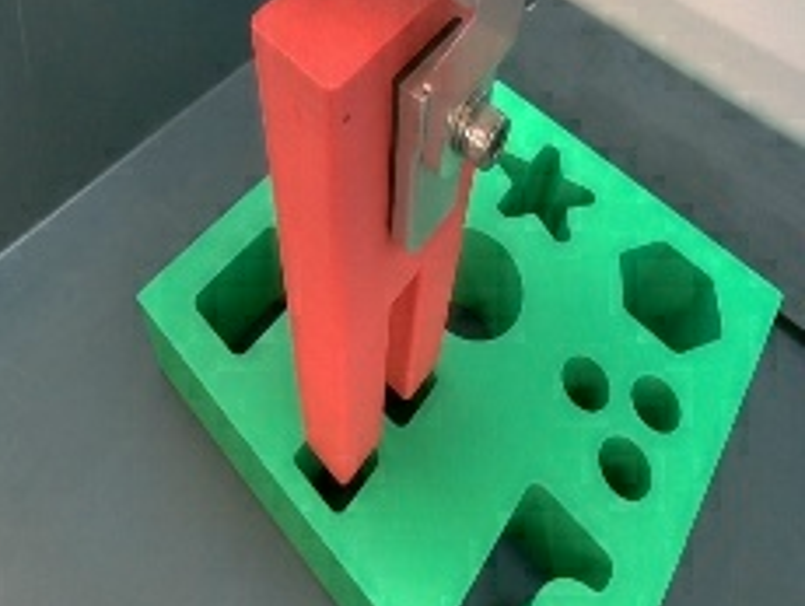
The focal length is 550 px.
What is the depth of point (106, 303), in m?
0.312
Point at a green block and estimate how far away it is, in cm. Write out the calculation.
Pixel: (512, 551)
Opposite edges: (305, 555), (713, 242)
Span in pixels = √((713 - 305)² + (555 - 242)²) = 514 px
Actual span ≈ 24.4 cm
Distance from the camera = focal length · actual span / span in pixels = 550 · 24.4 / 514 = 26.1 cm
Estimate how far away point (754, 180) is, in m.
0.327
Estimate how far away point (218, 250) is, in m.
0.271
